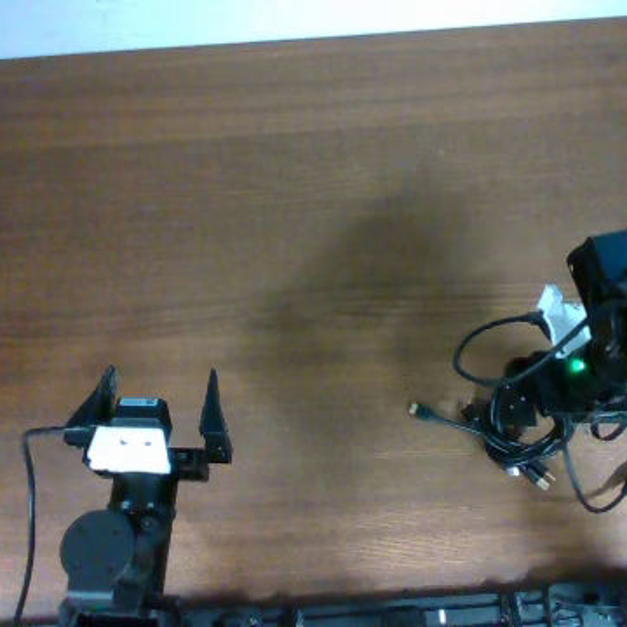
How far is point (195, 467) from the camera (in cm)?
70.5
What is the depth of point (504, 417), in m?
0.823
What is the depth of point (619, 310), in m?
0.616
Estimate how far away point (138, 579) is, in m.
0.633
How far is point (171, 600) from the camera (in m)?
0.709
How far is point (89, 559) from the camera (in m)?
0.595
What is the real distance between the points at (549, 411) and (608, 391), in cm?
5.7
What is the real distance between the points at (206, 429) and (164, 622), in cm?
16.2
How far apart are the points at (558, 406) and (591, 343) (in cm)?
6.8
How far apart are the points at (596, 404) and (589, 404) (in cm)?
0.6
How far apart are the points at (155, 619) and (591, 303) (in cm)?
46.7
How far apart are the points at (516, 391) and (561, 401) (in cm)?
4.4
